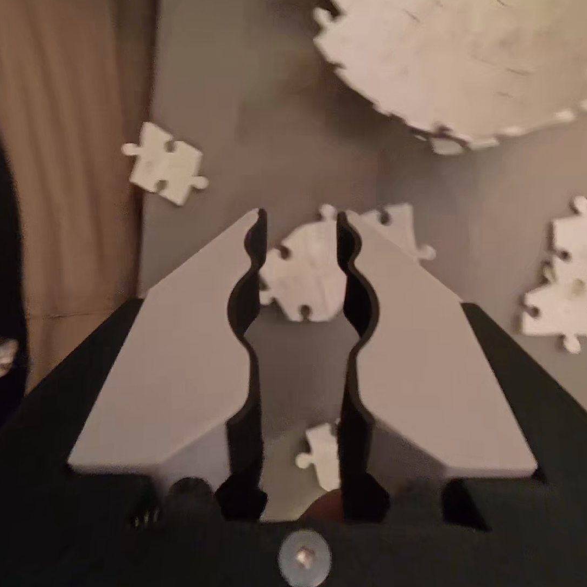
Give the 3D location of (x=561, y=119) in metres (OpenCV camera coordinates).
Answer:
(0.085, -0.056, 0.132)

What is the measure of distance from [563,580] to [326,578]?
0.087 ft

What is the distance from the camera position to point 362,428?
7.4 centimetres

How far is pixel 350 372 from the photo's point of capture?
0.080 metres

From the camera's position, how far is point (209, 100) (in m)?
0.191

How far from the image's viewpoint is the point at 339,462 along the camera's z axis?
182 millimetres

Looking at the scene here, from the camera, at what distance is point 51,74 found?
202 millimetres

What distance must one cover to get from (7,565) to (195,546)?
0.023 metres

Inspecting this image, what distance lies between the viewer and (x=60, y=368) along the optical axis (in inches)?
3.16

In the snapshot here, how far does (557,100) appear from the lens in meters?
0.144

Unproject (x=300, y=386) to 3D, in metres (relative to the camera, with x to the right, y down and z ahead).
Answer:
(0.003, 0.038, 0.188)

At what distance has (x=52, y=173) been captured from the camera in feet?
0.661

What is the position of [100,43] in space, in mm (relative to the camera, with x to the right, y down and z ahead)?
(-95, -124, 208)

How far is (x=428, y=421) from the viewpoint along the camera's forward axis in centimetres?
7.1
